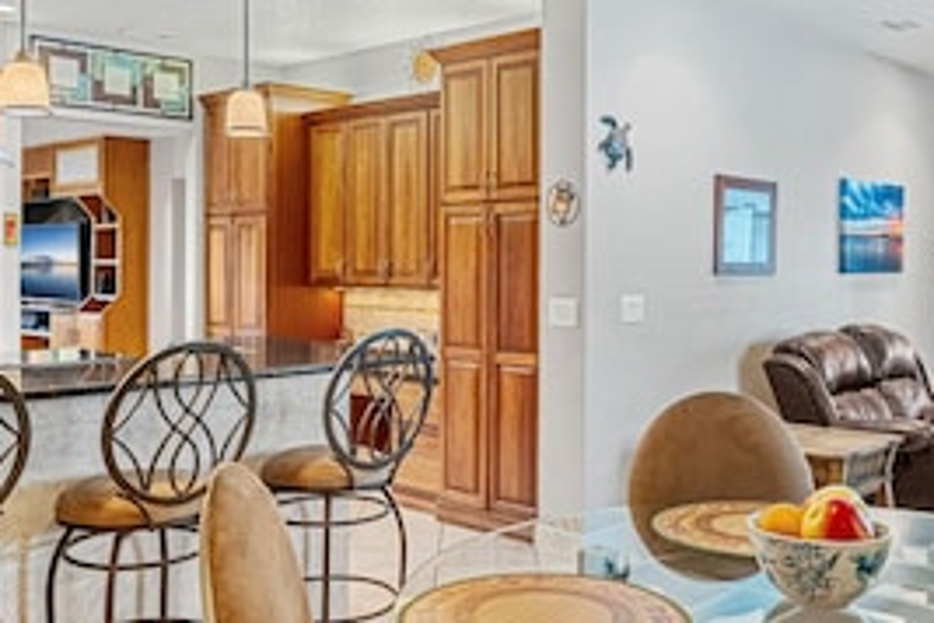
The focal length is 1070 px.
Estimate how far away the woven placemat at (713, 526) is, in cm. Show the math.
Endpoints: (652, 518), (752, 530)
Real span ≈ 21.6 cm
Span in pixels = √((752 − 652)² + (530 − 518)²) = 101 px
Distance from the camera = focal length × real span ÷ span in pixels = 1070 × 21.6 ÷ 101 = 228.8 cm
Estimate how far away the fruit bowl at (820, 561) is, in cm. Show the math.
Endpoints: (752, 542), (891, 548)
Real span ≈ 21.7 cm
Span in pixels = √((891 − 752)² + (548 − 542)²) = 139 px
Distance from the camera = focal length × real span ÷ span in pixels = 1070 × 21.7 ÷ 139 = 167.0 cm
